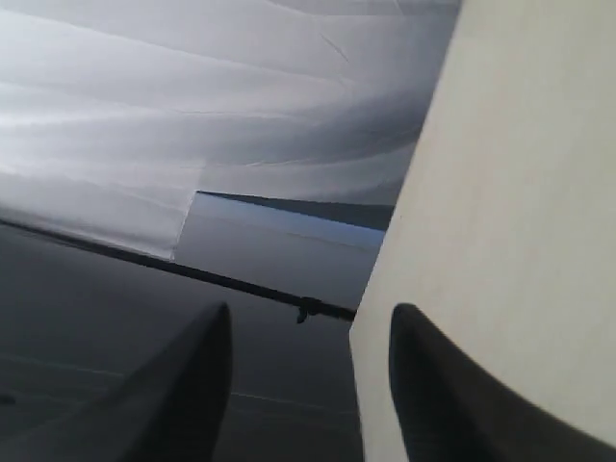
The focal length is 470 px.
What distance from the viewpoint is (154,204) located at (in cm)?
95.3

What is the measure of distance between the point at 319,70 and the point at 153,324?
2.320 ft

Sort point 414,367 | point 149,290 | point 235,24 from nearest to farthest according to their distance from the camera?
point 414,367, point 235,24, point 149,290

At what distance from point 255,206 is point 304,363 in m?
0.41

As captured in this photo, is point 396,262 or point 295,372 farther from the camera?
point 295,372

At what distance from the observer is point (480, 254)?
46.7 centimetres

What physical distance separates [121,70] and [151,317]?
584mm

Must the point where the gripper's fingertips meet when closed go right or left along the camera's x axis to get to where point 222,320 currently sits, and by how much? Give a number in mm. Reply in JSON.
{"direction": "left", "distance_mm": 20}

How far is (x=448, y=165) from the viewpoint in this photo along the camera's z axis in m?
0.58

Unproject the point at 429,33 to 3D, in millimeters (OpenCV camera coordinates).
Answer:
(206, -297, 805)

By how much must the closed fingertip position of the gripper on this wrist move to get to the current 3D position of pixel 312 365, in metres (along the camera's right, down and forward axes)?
(0.010, 0.355, 1.063)

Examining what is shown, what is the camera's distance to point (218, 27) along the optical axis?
753 mm

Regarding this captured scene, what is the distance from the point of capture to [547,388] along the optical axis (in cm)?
34.5

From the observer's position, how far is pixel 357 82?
2.760 feet

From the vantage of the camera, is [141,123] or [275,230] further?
[275,230]

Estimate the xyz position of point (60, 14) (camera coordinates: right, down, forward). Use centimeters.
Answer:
(-37.1, -29.2, 71.8)

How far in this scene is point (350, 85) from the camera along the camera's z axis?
0.84 meters

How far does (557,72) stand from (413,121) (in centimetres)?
51.7

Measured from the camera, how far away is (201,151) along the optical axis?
2.923ft

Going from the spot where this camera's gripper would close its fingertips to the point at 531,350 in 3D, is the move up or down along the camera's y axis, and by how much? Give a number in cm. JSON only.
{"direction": "down", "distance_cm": 7.7}

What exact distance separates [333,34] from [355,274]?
603 mm

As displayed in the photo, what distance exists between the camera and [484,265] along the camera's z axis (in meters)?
0.46

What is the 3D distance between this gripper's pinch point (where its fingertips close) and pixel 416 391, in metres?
0.03

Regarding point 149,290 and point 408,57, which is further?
point 149,290

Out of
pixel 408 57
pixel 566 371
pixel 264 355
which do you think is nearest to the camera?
pixel 566 371

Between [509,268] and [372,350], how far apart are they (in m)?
0.35

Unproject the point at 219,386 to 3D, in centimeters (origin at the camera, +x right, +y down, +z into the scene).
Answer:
(-2.0, 4.0, 10.7)
